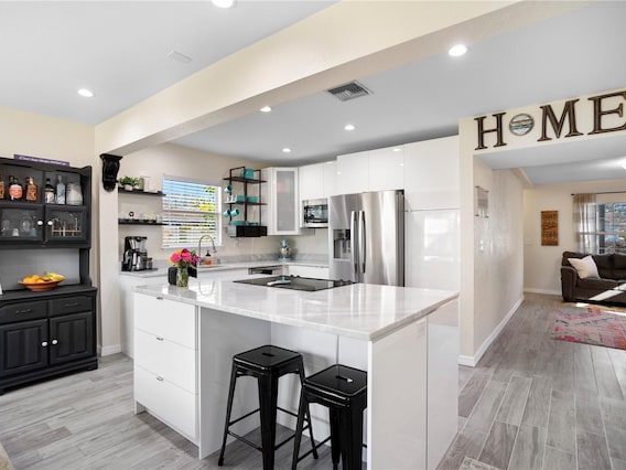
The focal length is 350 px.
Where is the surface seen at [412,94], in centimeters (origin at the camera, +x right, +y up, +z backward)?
(86, 120, -304)

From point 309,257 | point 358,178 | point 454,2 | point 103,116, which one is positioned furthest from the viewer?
point 309,257

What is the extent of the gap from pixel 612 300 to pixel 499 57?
6.40m

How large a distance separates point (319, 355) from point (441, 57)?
216 centimetres

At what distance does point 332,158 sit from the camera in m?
5.57

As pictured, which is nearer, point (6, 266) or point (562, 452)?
point (562, 452)

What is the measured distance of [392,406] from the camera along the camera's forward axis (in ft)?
5.19

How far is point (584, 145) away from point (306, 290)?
2780 millimetres

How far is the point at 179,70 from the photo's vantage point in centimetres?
265

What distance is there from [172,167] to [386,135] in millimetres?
2828

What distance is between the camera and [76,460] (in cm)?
212

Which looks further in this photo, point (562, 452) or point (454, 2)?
point (562, 452)

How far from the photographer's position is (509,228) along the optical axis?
5769mm

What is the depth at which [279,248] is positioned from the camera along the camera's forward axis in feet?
20.7

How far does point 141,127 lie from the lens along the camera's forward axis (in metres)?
3.28

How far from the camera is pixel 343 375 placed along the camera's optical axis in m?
1.88

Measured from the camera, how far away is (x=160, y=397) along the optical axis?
7.94ft

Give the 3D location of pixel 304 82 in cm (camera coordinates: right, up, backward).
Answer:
(-5, 90, -210)

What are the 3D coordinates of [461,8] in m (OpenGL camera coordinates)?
(0.64, 0.98, -1.52)

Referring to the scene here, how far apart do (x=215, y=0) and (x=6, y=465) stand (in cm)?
287

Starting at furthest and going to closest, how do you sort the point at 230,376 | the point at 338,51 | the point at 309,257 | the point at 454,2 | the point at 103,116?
the point at 309,257, the point at 103,116, the point at 230,376, the point at 338,51, the point at 454,2

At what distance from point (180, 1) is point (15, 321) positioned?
2.98 metres

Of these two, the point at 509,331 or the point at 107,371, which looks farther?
the point at 509,331
